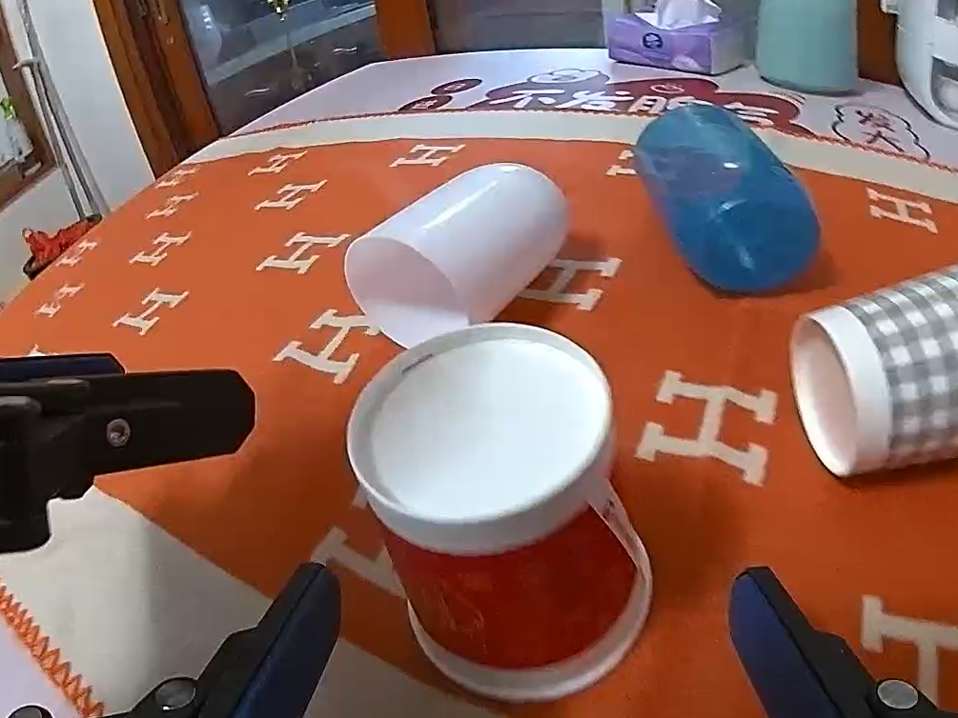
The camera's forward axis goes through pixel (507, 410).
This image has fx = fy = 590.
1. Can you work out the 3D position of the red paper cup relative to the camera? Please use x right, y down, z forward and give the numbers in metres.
(-0.011, 0.003, 0.113)
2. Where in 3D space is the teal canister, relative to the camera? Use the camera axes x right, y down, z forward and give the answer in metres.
(0.277, -0.418, 0.437)
